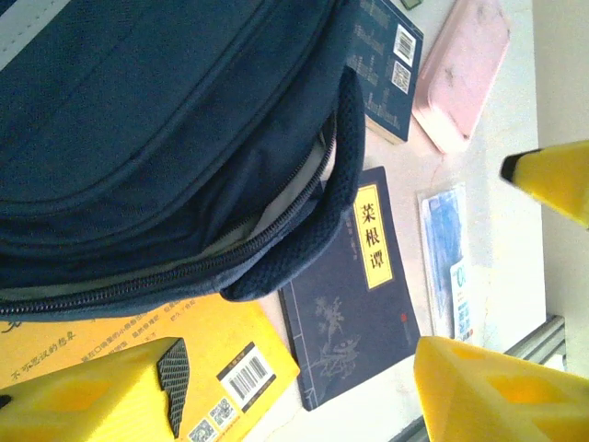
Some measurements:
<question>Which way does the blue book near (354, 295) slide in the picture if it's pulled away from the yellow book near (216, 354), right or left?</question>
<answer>right</answer>
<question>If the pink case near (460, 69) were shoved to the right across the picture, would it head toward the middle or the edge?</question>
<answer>the edge</answer>
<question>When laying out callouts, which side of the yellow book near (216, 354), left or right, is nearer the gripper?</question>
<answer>right</answer>
